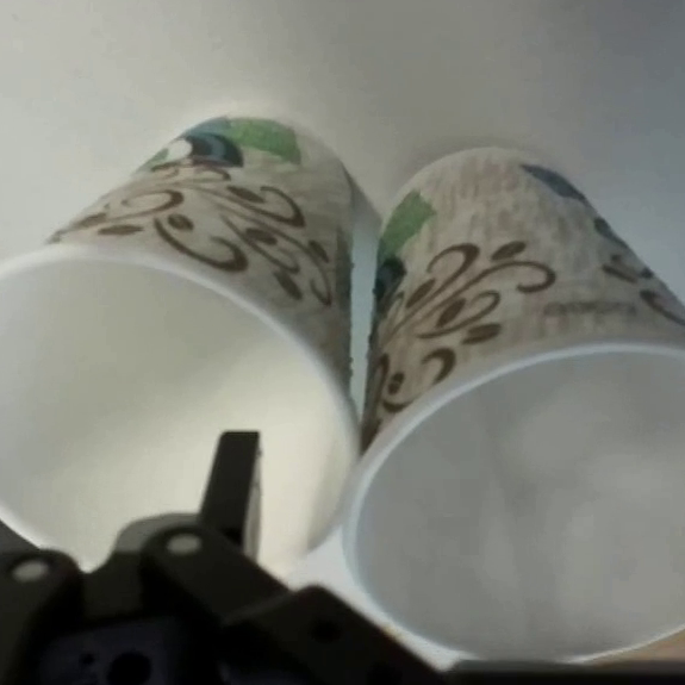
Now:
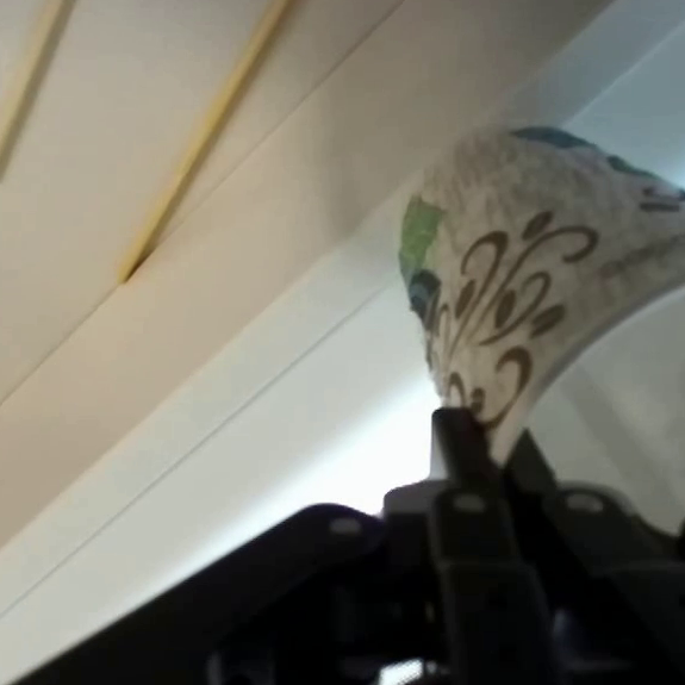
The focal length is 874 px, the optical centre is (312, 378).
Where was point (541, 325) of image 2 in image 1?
moved
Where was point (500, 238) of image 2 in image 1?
moved
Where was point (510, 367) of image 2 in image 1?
moved
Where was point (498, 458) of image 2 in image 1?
on the gripper
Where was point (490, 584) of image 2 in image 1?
on the gripper
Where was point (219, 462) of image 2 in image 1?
out of view
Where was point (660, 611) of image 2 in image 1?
on the gripper
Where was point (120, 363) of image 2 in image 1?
out of view
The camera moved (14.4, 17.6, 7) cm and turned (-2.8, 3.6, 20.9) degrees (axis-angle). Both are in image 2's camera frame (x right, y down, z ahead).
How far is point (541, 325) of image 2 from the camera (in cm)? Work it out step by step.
Same point in image 1: it moved, so can't triangulate
Depth ≈ 15.0 cm
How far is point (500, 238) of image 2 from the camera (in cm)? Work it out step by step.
Same point in image 1: it moved, so can't triangulate
Depth ≈ 17.6 cm
